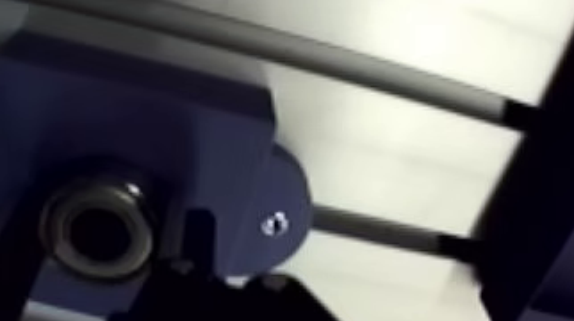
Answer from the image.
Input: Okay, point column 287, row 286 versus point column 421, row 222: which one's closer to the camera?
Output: point column 287, row 286
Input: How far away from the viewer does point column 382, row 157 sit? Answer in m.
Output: 0.208
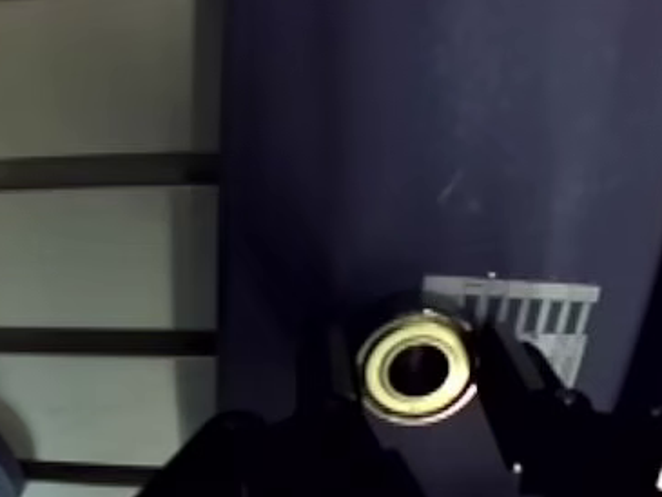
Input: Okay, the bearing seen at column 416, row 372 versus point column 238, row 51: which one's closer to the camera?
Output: point column 238, row 51
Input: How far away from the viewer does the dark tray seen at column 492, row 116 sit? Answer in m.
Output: 0.162
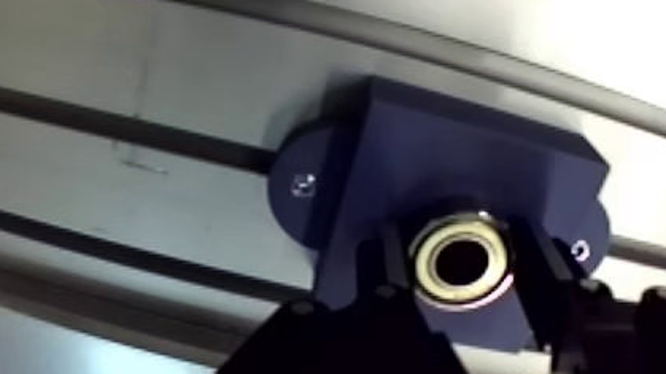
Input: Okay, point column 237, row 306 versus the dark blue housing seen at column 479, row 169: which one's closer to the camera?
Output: dark blue housing seen at column 479, row 169
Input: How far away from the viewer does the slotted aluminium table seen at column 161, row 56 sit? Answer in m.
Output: 0.183
